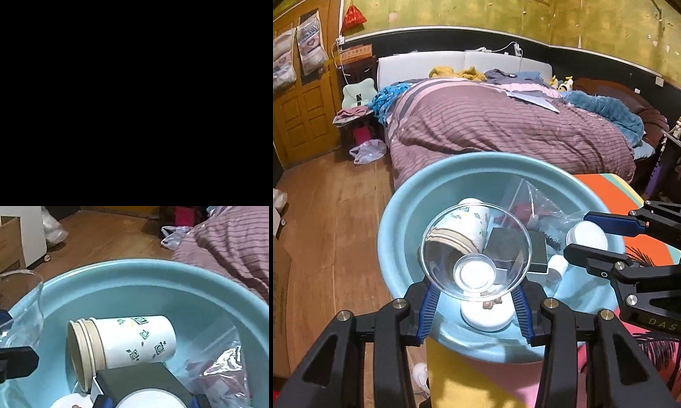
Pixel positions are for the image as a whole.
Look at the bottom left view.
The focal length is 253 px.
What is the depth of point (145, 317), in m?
0.269
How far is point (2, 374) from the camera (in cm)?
11.0
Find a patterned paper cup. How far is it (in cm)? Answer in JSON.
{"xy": [132, 341], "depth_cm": 23.8}
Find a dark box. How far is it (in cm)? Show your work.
Pixel: (144, 378)
Opposite edges: (98, 382), (185, 387)
Size in the image = √((185 - 98)² + (387 - 382)²) = 87 px
Physical size ≈ 7.8 cm
Distance from the camera = focal length · physical size / size in the image = 253 · 7.8 / 87 = 22.7 cm
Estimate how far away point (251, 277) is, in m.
0.485
